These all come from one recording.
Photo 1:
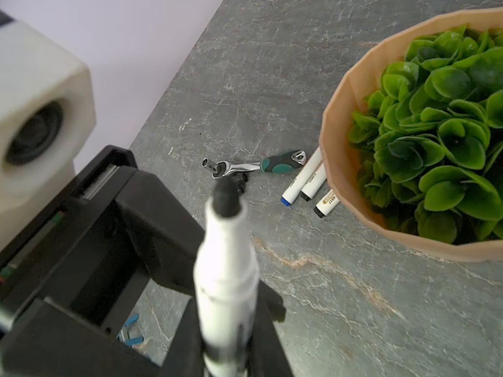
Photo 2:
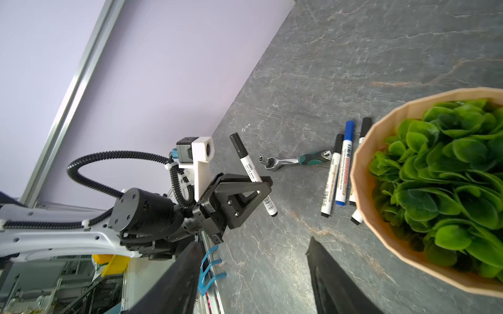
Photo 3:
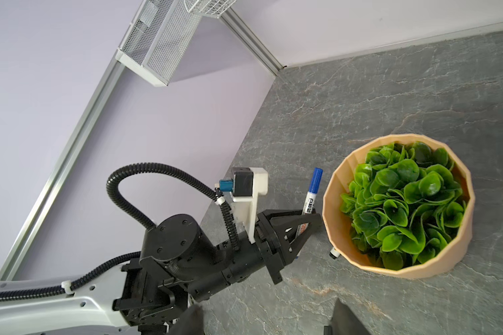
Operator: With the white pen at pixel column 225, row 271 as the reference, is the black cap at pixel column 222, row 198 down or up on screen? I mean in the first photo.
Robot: up
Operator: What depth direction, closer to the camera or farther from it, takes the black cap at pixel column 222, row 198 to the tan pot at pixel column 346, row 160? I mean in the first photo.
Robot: farther
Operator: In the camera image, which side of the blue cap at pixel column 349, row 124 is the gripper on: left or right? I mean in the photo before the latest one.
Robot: left
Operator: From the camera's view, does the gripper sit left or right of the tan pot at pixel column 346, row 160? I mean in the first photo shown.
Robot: left
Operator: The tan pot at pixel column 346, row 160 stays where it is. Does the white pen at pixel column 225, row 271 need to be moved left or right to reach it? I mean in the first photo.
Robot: right
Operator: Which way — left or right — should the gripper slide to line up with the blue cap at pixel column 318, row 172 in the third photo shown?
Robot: right
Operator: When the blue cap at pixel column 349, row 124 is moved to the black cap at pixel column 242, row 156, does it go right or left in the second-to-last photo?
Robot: left
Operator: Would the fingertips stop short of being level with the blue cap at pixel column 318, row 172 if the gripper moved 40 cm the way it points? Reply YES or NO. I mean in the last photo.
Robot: NO
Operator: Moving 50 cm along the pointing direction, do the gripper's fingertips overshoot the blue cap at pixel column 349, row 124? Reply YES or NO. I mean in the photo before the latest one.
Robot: YES
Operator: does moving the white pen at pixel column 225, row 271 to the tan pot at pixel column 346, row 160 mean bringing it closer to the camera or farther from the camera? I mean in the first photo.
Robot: farther
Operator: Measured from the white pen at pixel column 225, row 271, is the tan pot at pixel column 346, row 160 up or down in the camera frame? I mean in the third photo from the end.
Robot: up
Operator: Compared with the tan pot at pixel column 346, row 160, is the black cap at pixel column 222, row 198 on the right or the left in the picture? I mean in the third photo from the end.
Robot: left
